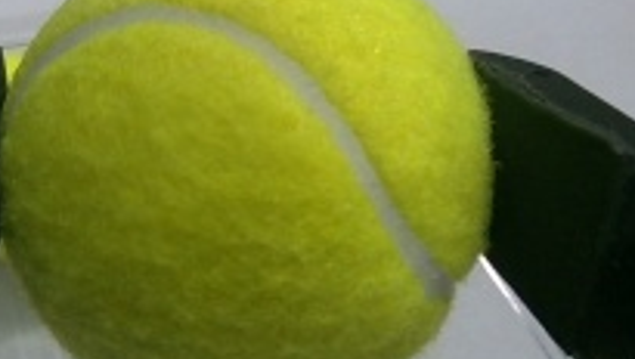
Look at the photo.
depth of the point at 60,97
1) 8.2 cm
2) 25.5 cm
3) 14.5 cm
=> 1
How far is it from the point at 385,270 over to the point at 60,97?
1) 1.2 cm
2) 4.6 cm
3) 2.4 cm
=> 2
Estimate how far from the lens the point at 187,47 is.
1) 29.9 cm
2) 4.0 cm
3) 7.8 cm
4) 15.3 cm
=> 3
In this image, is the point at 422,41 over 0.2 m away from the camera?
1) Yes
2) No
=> 2
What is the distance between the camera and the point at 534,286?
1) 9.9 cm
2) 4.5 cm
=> 1
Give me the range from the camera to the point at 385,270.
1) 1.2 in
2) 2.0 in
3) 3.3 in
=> 3
